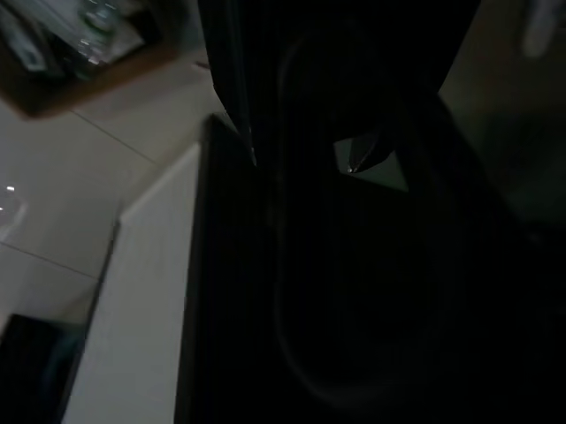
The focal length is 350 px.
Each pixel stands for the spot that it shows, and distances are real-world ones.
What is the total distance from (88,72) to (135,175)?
30.5 centimetres

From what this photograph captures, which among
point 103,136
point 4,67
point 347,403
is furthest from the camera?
point 103,136

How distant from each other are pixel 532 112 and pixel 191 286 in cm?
93.3

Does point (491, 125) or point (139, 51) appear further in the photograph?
point (491, 125)

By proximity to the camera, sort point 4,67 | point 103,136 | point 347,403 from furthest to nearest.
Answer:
point 103,136 → point 4,67 → point 347,403

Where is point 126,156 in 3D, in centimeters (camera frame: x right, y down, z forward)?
(-37.3, -14.0, 81.6)

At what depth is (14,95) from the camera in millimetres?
544

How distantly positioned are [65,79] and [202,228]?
364 mm

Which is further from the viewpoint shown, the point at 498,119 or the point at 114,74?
the point at 498,119

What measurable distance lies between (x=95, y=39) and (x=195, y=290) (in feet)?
1.332

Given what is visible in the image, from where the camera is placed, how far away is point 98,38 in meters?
0.521

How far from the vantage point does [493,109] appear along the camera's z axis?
2.836ft

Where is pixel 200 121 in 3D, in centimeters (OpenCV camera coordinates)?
(-19.0, -21.3, 78.4)

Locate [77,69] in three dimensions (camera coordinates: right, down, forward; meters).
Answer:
(-0.349, -0.246, 0.580)

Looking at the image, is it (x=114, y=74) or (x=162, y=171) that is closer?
(x=114, y=74)

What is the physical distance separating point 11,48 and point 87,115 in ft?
0.649

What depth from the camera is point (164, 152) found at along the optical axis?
823mm

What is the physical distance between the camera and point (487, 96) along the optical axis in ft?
2.750

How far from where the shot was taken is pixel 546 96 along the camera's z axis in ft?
2.828

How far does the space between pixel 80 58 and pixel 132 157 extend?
0.931 feet

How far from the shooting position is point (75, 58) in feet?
1.858

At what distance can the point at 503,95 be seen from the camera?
0.843 m

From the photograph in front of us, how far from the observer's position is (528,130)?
0.922 metres
